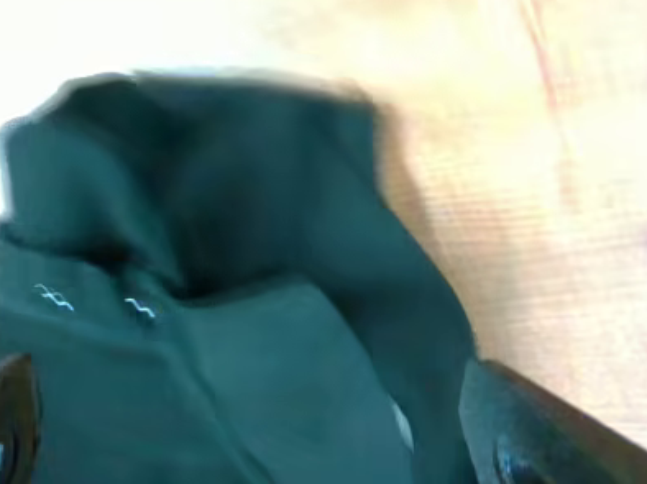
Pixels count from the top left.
gap fingertips the garment seen at 229,309 (cm)	11
